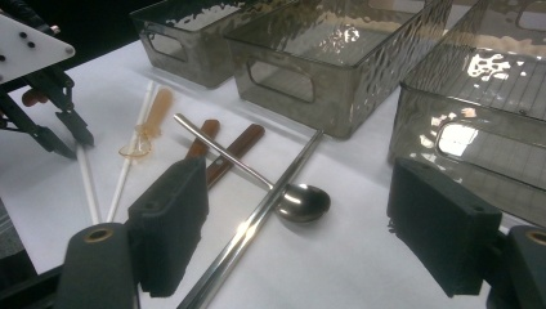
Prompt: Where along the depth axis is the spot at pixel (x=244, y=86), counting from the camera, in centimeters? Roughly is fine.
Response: 32 centimeters.

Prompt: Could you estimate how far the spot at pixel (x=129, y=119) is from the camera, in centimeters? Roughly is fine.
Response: 34 centimeters.

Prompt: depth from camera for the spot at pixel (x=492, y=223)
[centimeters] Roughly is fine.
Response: 7 centimeters.

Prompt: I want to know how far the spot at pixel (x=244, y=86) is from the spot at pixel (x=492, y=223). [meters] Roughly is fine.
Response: 0.29 meters.

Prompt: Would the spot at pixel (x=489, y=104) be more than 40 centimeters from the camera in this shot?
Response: No.

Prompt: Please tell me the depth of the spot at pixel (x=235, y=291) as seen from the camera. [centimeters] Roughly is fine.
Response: 18 centimeters.

